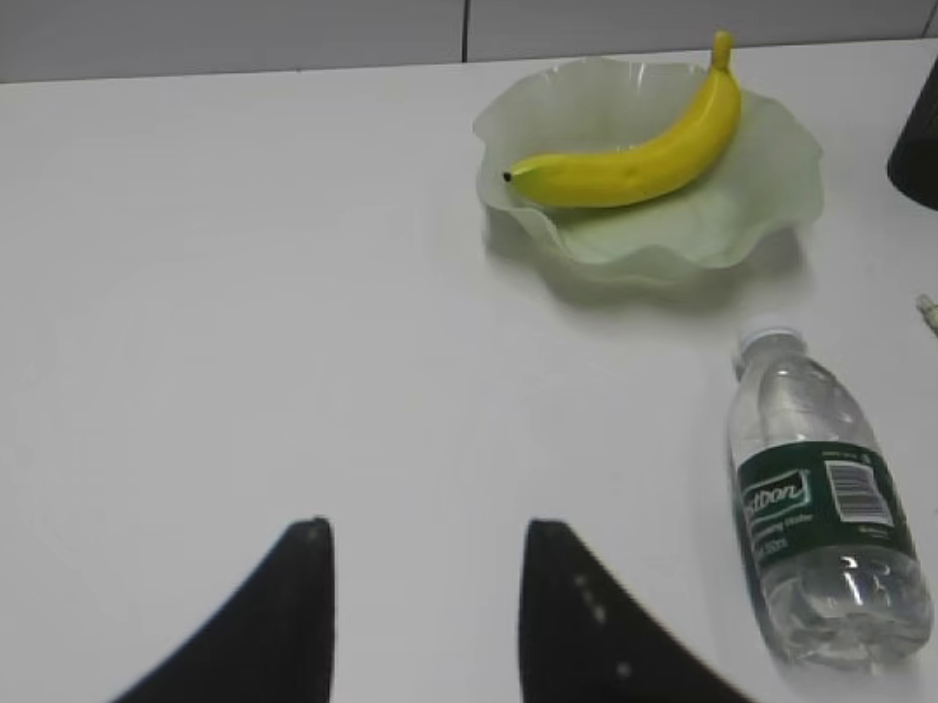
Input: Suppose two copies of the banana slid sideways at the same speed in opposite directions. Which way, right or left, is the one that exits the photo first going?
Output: right
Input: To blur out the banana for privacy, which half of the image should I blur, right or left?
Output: right
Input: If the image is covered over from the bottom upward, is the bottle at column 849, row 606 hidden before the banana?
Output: yes
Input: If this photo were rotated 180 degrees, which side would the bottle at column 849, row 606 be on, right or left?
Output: left
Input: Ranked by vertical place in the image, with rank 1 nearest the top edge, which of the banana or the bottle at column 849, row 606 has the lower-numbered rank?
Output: the banana
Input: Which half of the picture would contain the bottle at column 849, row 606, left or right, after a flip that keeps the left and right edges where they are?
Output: right
